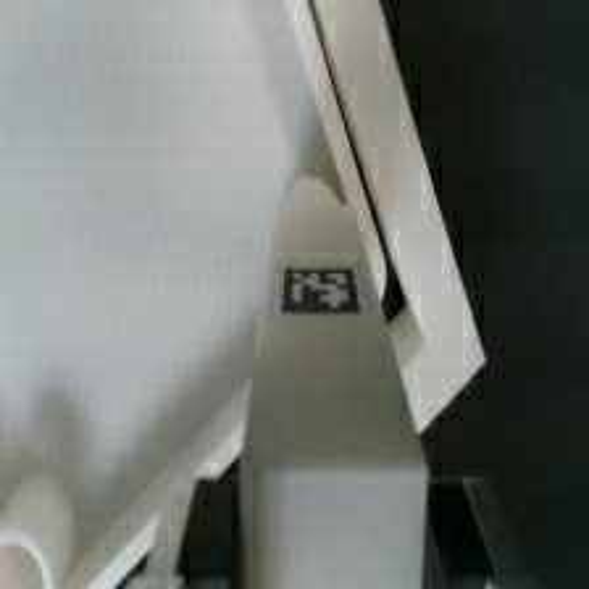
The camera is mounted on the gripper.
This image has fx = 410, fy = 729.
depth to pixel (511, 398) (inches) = 8.7
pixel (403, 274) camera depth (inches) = 7.0
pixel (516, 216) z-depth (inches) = 8.0
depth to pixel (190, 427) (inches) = 8.4
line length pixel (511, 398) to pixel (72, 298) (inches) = 8.8
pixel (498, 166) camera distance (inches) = 7.8
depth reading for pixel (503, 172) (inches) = 7.8
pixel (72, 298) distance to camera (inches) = 7.8
